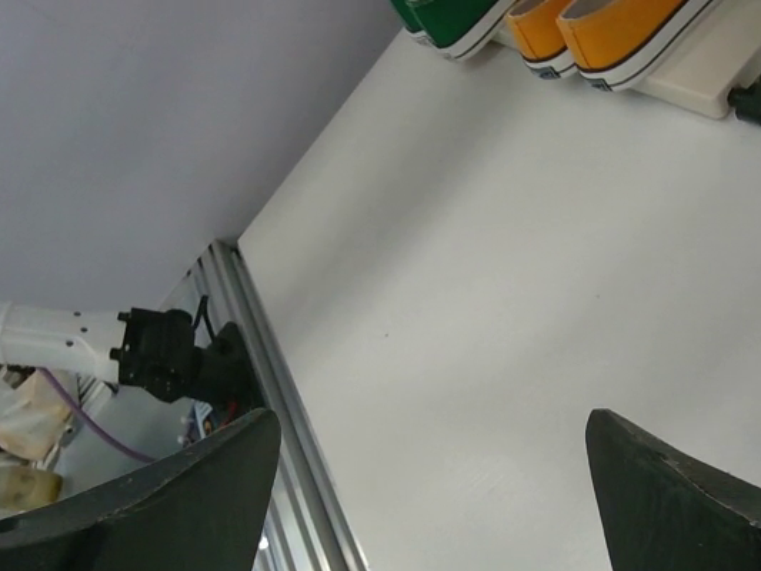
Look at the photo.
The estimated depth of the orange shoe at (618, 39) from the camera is 41.7cm.
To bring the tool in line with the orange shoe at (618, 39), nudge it right.
